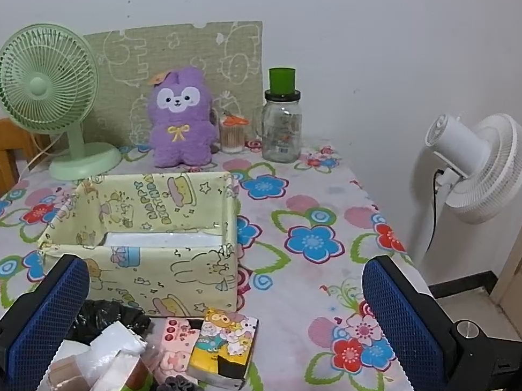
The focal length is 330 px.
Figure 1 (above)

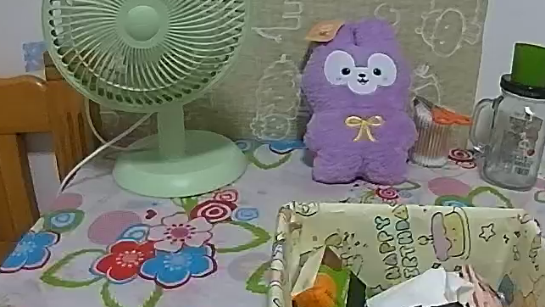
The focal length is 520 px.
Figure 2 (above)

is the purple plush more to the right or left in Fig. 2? right
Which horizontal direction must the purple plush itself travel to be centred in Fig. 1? right
